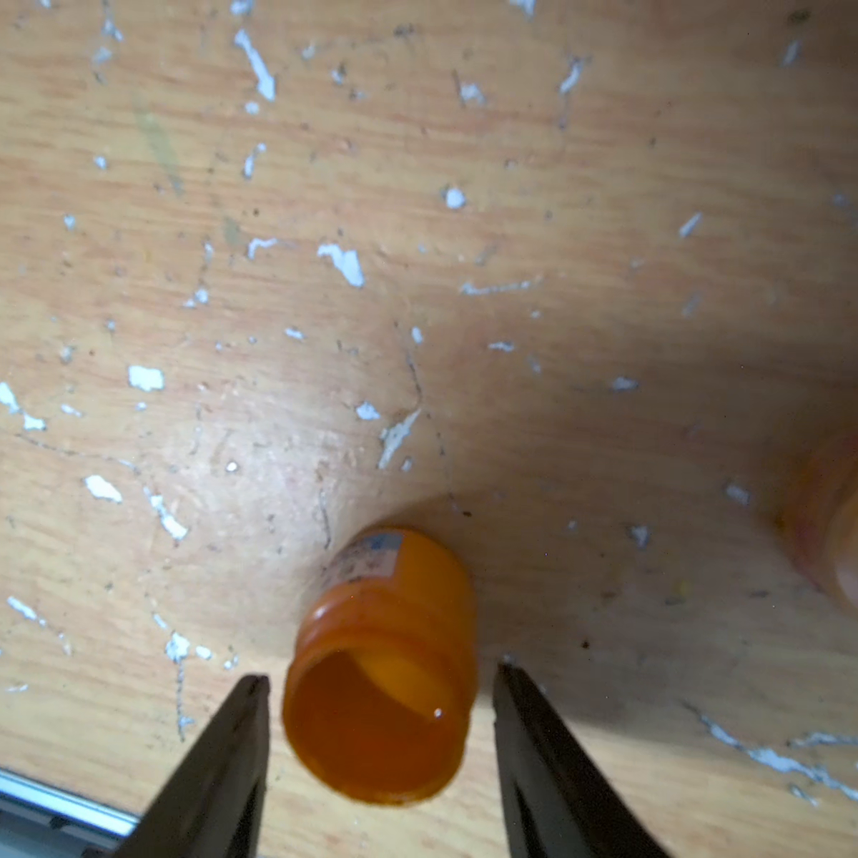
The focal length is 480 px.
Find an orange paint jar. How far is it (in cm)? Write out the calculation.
Pixel: (387, 612)
Opposite edges: (296, 645), (476, 685)
Span in the image = sqrt((476 - 296)**2 + (685 - 645)**2) = 184 px
Actual span ~ 3.1 cm
Distance = focal length * actual span / span in the image = 480 * 3.1 / 184 = 8.1 cm
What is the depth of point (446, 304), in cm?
8.9
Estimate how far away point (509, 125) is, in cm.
8.0
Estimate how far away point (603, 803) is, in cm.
6.2
